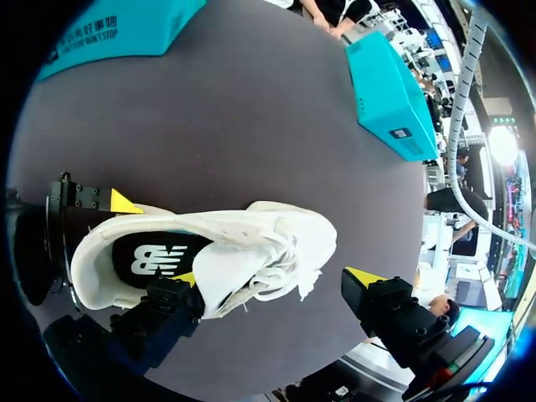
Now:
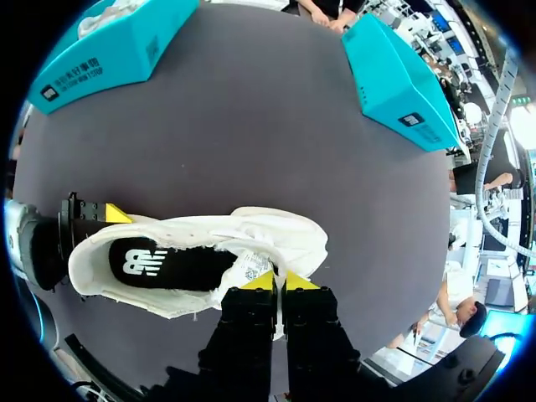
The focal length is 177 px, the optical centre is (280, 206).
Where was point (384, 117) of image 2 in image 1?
[377, 128]
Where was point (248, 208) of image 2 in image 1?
[265, 203]
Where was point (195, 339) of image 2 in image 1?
[199, 341]
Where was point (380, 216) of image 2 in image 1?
[367, 217]
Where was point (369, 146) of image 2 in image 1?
[362, 154]
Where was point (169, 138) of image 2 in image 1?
[183, 122]
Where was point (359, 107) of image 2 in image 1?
[356, 117]
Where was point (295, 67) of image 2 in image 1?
[306, 71]
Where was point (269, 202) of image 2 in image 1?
[279, 198]
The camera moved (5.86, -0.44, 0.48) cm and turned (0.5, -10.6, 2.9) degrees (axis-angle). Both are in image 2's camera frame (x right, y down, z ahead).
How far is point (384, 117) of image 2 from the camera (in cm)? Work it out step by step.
Match in image 1: (377, 128)
Lens distortion: too large to triangulate
Depth by eye ≈ 29.9 cm
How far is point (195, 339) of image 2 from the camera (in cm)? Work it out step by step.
Match in image 1: (199, 341)
Lens distortion: too large to triangulate
Depth by eye ≈ 19.1 cm
